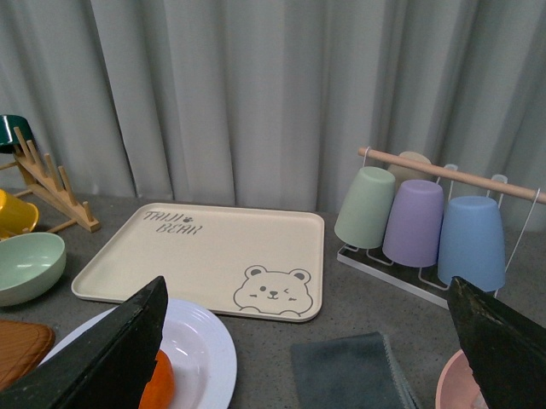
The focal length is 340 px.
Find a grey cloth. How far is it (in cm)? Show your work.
Location: (353, 371)
Opposite edges: (293, 370), (400, 370)
Size in pixels = 400 - 293 = 107 px
Physical size ≈ 12.3 cm
Distance from the camera = focal length * physical size / size in pixels = 340 * 12.3 / 107 = 39.1 cm
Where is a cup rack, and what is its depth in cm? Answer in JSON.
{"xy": [423, 285], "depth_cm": 50.8}
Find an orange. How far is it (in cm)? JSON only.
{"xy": [158, 394], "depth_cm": 32.8}
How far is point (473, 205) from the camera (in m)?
0.409
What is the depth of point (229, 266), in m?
0.569
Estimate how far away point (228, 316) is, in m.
0.477
